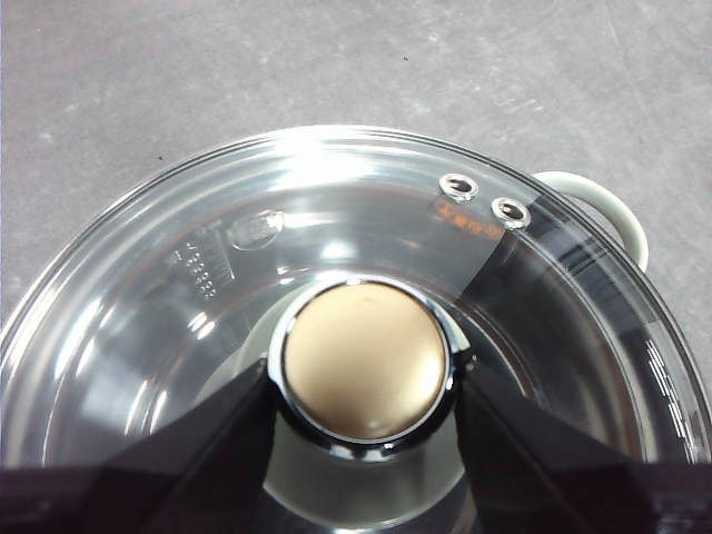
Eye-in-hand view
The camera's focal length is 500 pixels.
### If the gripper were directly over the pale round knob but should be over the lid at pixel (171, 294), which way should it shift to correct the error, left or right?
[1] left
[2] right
[1] left

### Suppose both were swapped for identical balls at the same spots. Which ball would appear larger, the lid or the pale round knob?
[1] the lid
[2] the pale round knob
[2] the pale round knob

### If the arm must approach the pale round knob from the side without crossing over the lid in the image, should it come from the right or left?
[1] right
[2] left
[1] right

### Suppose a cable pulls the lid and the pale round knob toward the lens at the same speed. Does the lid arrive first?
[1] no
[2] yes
[1] no

